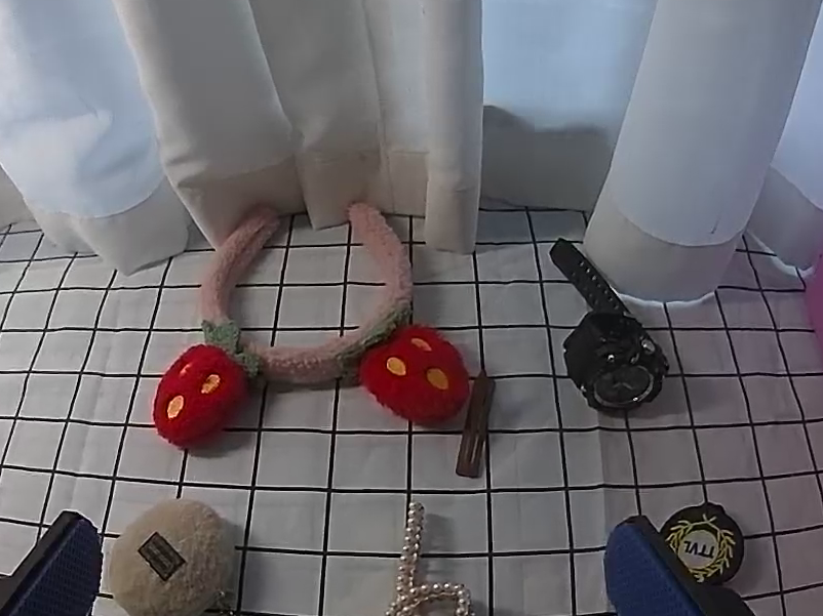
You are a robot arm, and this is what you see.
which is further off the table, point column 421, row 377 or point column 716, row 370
Point column 421, row 377
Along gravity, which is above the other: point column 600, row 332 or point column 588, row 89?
Point column 588, row 89
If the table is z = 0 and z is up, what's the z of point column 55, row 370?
Approx. 0.00m
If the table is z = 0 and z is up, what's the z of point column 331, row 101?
Approx. 0.12m
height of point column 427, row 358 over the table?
Approx. 0.03m
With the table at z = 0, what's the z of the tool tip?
Approx. 0.23m
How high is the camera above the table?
Approx. 0.36m
